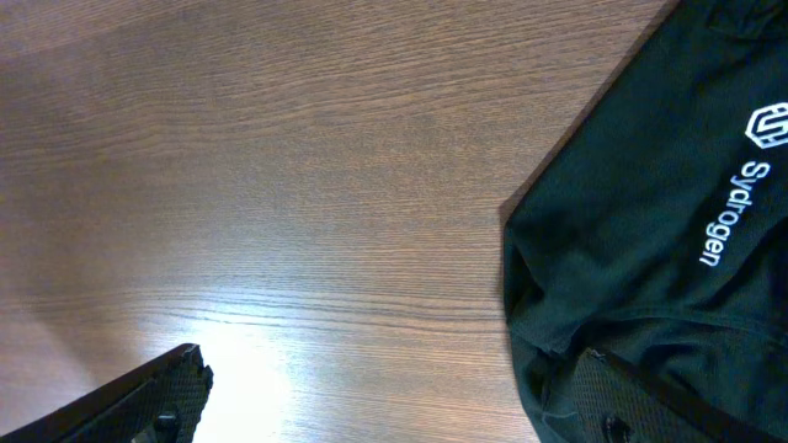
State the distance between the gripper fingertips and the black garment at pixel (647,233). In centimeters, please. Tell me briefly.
Looks like 22.1 centimeters.

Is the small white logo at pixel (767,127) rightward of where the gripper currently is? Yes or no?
yes

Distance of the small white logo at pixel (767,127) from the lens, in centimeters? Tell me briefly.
Depth: 21.4 centimeters.

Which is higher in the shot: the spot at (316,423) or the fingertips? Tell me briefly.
The fingertips are higher in the shot.

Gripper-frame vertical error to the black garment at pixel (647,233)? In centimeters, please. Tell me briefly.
Move 3.8 centimeters down.

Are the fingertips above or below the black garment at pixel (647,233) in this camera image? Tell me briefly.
The fingertips appear below the black garment at pixel (647,233) in the camera image.

